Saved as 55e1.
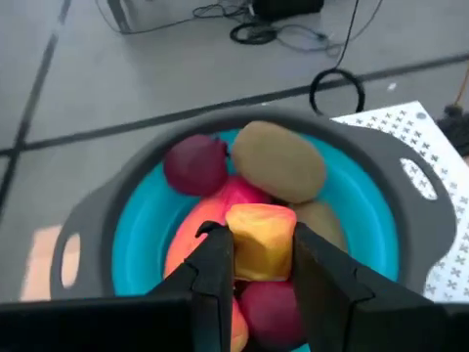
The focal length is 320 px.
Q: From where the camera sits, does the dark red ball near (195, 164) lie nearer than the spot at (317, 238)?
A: No
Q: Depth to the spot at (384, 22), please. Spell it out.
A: Two hundred fifteen centimetres
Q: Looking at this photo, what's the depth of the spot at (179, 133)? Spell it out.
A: Twenty-five centimetres
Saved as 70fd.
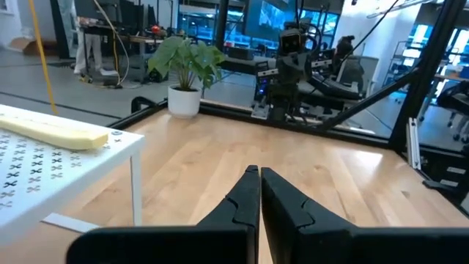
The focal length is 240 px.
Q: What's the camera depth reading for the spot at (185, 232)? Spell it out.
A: Four centimetres
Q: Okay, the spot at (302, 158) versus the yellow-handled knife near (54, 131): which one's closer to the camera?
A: The yellow-handled knife near (54, 131)
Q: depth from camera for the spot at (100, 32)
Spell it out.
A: Four hundred thirteen centimetres
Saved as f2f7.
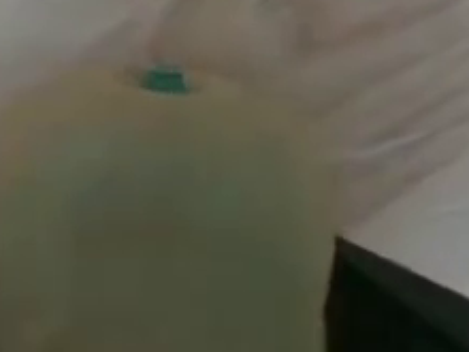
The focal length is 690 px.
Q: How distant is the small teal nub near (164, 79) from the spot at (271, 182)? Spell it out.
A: Two centimetres
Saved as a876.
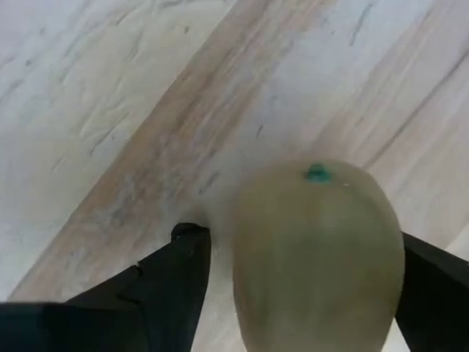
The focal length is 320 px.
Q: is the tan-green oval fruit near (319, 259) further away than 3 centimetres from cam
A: Yes
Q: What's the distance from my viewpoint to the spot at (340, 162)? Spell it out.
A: Eleven centimetres
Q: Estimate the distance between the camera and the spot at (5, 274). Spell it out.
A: Ten centimetres
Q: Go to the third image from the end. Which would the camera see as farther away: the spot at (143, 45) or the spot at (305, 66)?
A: The spot at (143, 45)
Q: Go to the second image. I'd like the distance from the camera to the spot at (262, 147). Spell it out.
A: Fifty-nine centimetres
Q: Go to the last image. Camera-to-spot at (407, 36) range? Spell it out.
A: Ten centimetres
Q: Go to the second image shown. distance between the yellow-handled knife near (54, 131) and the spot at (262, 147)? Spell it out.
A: Forty-five centimetres
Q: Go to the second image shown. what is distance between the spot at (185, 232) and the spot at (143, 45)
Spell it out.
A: Five hundred twenty-six centimetres
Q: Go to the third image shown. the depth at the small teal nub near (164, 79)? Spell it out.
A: Eight centimetres
